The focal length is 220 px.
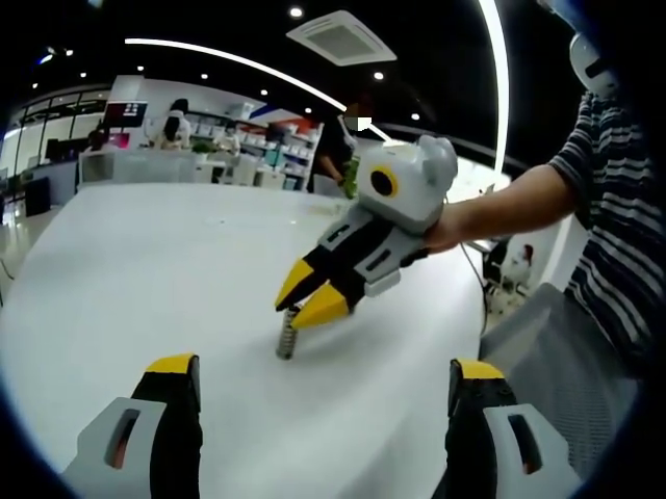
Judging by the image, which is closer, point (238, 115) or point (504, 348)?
point (504, 348)

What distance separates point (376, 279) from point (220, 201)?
710 mm

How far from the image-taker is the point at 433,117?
3.196m

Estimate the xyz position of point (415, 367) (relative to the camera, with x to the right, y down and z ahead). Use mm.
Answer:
(105, 132, 230)

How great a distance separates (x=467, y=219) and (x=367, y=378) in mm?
208

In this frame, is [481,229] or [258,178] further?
[258,178]

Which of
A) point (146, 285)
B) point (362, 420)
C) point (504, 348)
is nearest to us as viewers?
point (362, 420)

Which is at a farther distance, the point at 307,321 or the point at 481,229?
the point at 481,229

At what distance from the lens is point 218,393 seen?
0.455 feet

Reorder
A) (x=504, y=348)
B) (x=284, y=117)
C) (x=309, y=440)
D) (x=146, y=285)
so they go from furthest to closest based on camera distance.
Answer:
1. (x=284, y=117)
2. (x=504, y=348)
3. (x=146, y=285)
4. (x=309, y=440)

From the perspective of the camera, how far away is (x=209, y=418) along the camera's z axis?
115 millimetres

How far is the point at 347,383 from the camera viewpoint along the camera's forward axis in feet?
0.626

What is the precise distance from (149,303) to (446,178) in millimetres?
327

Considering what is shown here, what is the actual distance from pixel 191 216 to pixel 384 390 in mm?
563

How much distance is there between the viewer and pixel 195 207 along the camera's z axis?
567mm

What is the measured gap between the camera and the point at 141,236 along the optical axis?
313 millimetres

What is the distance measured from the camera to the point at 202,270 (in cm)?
29.1

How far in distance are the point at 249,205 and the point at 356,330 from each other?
62.8 centimetres

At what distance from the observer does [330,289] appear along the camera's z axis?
0.177 metres

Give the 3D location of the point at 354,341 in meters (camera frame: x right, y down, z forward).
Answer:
(0.031, 0.100, 0.253)

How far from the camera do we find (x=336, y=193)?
1507 millimetres

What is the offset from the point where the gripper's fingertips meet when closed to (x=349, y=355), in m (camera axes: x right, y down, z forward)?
(0.019, 0.049, 0.114)

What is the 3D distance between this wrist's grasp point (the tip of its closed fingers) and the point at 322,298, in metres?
0.065

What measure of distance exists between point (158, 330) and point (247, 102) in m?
5.572

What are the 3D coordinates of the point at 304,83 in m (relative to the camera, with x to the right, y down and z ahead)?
(-0.492, -3.491, 3.339)

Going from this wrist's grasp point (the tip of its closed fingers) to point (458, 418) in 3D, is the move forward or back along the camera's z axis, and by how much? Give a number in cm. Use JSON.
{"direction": "back", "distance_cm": 6.0}

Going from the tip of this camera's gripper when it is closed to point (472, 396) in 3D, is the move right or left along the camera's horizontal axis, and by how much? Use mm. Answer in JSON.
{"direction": "right", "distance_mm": 54}
